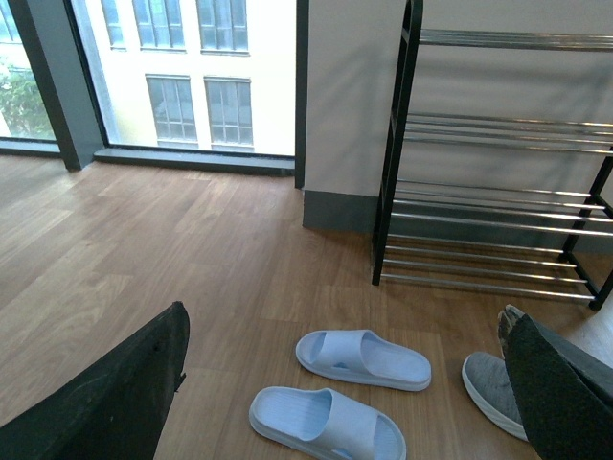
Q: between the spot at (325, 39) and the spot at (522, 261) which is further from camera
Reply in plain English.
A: Of the pair the spot at (325, 39) and the spot at (522, 261), the one farther out is the spot at (522, 261).
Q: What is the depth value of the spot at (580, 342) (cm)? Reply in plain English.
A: The camera is separated from the spot at (580, 342) by 73.3 centimeters.
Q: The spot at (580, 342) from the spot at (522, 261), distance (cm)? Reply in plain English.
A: Going straight from the spot at (580, 342) to the spot at (522, 261) covers 24.9 centimeters.
